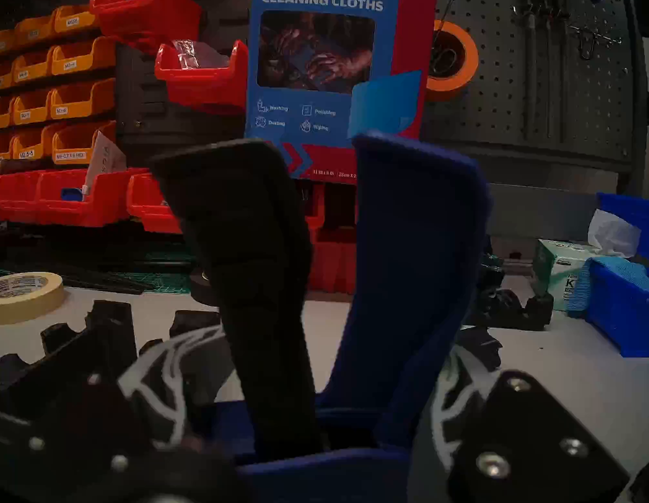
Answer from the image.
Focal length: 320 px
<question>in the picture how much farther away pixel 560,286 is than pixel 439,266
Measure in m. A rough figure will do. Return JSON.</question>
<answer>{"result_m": 0.33}</answer>
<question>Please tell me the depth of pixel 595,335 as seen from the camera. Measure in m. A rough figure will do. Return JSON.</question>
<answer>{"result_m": 0.34}</answer>
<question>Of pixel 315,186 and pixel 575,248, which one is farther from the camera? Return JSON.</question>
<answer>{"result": "pixel 575,248"}</answer>
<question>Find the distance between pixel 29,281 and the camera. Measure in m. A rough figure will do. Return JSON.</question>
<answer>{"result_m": 0.35}</answer>
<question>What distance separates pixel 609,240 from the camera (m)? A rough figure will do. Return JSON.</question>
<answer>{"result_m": 0.39}</answer>
